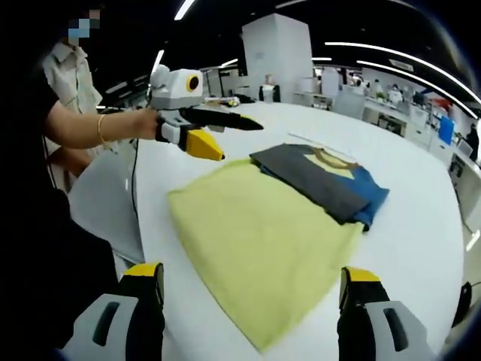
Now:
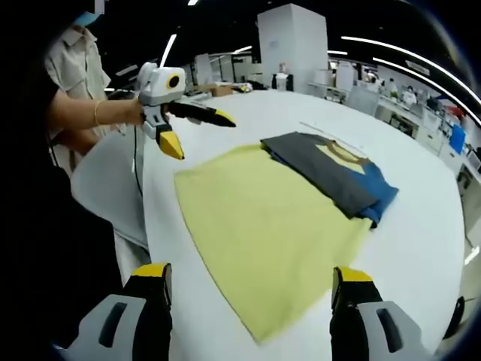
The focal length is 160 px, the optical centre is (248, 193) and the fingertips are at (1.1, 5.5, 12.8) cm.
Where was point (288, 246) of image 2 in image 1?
[283, 256]
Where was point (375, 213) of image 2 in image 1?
[366, 217]
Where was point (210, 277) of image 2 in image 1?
[206, 289]
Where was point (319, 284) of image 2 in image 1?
[316, 290]
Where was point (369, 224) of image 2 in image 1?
[361, 228]
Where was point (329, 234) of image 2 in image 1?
[322, 241]
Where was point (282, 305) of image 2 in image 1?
[281, 313]
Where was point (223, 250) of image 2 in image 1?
[218, 264]
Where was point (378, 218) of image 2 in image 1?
[370, 221]
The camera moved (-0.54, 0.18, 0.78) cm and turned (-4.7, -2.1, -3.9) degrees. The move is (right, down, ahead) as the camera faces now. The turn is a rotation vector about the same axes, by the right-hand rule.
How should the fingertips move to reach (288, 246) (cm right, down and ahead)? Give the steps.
Same point in image 1: (283, 256)
Lens distortion: small
Corrected for the turn = (283, 256) rotated by (4.7, 2.1, 3.9) degrees = (284, 244)
Parallax in x = 284 − 288 = -4 px, too small to triangulate
Depth by eye ≈ 20.7 cm
Right of the camera ≈ 5.5 cm
Down from the camera ≈ 7.3 cm
Offset = (right, down, depth) − fingertips = (5.5, 7.3, 20.7) − (1.1, 5.5, 12.8) = (4.4, 1.8, 7.9) cm
Between the fingers? no
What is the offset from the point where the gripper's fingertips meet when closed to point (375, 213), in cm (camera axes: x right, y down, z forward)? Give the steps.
Same point in image 1: (366, 217)
Lens distortion: too large to triangulate
Depth by eye ≈ 20.8 cm
Right of the camera ≈ 21.6 cm
Down from the camera ≈ 3.6 cm
Offset = (right, down, depth) − fingertips = (21.6, 3.6, 20.8) − (1.1, 5.5, 12.8) = (20.5, -1.9, 8.0) cm
Between the fingers? no
